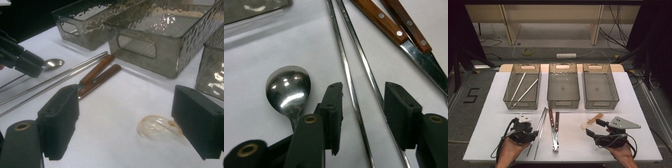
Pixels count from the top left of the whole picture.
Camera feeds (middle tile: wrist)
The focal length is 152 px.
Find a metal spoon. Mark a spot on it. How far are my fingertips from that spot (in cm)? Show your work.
Where the fingertips would meet: pixel (364, 94), depth ~ 11.4 cm
Metal spoon: pixel (288, 89), depth ~ 12.4 cm
Forward = object depth - fingertip depth = 12.4 - 11.4 = 1.0 cm
Right of the fingertips ~ -6.1 cm
Down from the fingertips ~ -0.3 cm
Total distance = sqrt(forward**2 + right**2 + down**2) = sqrt(1.0**2 + (-6.1)**2 + (-0.3)**2) = 6.2 cm
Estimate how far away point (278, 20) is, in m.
0.16
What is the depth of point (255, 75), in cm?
13.7
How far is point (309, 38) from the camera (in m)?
0.15
